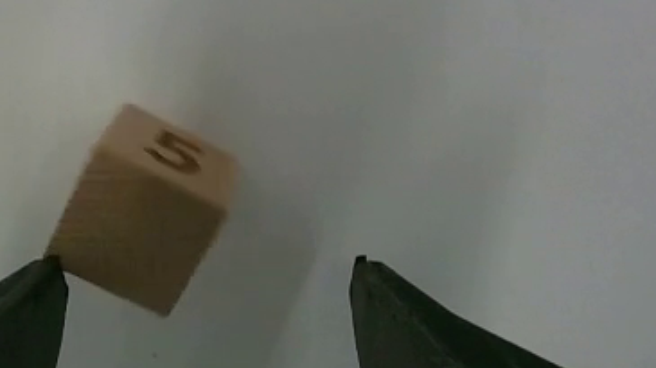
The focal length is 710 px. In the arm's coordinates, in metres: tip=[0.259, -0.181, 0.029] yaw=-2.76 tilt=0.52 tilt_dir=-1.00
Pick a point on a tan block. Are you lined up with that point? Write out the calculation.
Tan block: pixel (144, 216)
Where the gripper would land: (204, 278)
Gap right in the picture ≈ -0.011 m
Gap up in the picture ≈ 0.016 m
Picture right, in the arm's axes = (cos(yaw), sin(yaw)) = (cos(-2.76), sin(-2.76)) = (-0.928, -0.372)
Picture up, in the arm's axes = (-sin(yaw), cos(yaw)) = (0.372, -0.928)
Move = gap right × picture right + gap up × picture up = -0.011 × (-0.928, -0.372) + 0.016 × (0.372, -0.928) = (0.016, -0.011) m
Goal = tip + move = (0.259, -0.181) + (0.016, -0.011) = (0.275, -0.192) m
Distance to move = √(0.016² + (-0.011)²) = 0.019 m
Lined up (within 0.02 m)? 0.019 < 0.02, so yes
